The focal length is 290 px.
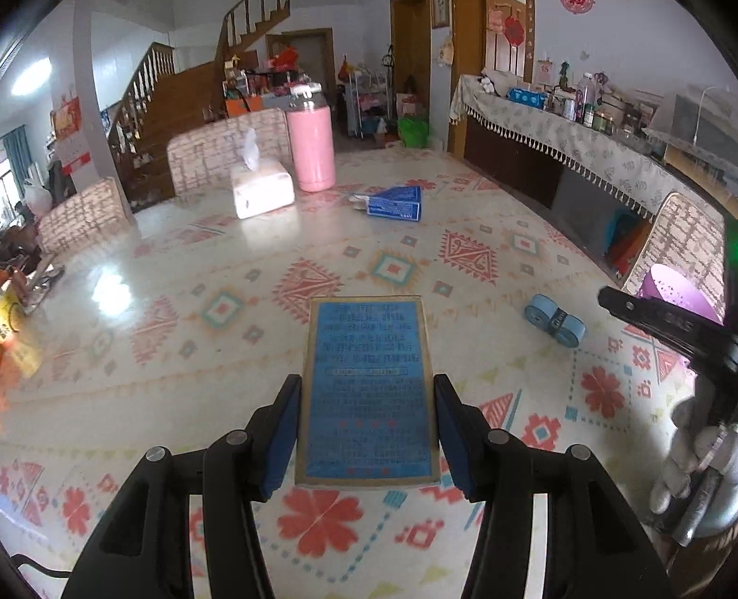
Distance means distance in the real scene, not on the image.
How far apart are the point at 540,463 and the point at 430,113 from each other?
3.363 metres

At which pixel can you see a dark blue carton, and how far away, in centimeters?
(394, 208), 37.1 centimeters

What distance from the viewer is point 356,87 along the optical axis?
3.121m

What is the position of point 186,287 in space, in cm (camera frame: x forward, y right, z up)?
(30.6, -22.5, 1.6)

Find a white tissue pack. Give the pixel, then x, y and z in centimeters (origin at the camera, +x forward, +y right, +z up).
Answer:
(262, 188), at (39.6, -16.1, 17.0)

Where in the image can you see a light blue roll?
(554, 320)

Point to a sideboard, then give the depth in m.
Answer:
(583, 133), 0.753 m

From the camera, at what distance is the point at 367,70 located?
3007mm

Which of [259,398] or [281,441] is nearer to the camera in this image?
[281,441]

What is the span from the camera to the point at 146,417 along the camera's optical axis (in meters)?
0.184

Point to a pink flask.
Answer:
(311, 144)

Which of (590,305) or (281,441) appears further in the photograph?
(590,305)

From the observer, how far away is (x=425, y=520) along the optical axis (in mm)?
138

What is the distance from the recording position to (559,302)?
26.5 centimetres

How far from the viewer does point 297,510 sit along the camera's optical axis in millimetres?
144

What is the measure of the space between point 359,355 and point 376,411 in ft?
0.083

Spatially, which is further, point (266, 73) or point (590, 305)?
point (266, 73)

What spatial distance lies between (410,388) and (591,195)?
1878mm

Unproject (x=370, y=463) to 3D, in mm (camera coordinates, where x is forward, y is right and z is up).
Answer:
(90, 1, -57)

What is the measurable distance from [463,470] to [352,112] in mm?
4251

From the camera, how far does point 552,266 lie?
1.019 feet

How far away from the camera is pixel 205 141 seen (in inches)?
28.18
